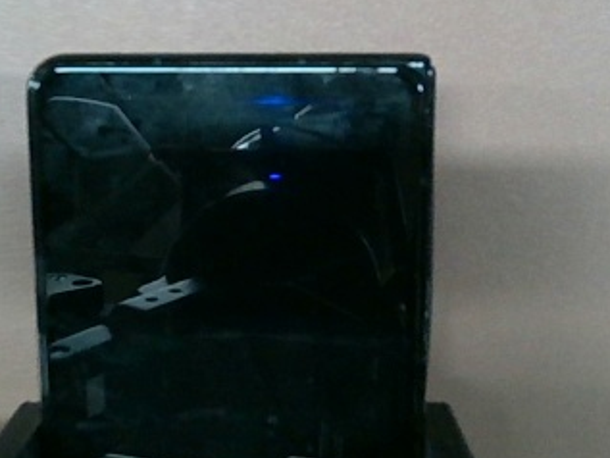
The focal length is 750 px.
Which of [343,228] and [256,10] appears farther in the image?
[256,10]

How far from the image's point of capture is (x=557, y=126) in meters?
0.167

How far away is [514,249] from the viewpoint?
0.172 m

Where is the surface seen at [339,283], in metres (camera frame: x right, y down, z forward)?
(0.006, 0.009, 0.126)

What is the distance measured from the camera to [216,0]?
0.504 ft

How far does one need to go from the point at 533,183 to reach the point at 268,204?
0.242ft

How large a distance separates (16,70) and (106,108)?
44 mm

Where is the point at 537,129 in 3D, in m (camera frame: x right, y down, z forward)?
(0.052, -0.022, 0.167)

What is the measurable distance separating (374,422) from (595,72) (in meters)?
0.093

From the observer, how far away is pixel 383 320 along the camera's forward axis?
5.01 inches

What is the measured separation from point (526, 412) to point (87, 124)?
0.397 ft

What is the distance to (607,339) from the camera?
0.179 meters

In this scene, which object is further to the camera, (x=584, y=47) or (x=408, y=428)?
(x=584, y=47)

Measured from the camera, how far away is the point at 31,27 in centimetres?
15.1

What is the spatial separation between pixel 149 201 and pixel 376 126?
4.0cm

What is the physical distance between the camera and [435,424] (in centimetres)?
14.6

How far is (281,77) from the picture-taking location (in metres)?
0.119

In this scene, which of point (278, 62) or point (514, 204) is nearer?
point (278, 62)

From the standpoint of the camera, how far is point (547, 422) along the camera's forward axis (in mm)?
182

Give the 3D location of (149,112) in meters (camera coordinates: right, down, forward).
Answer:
(-0.026, -0.019, 0.122)
